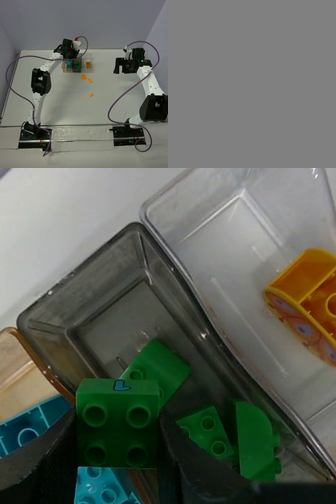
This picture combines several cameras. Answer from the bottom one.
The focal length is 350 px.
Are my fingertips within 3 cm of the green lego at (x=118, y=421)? yes
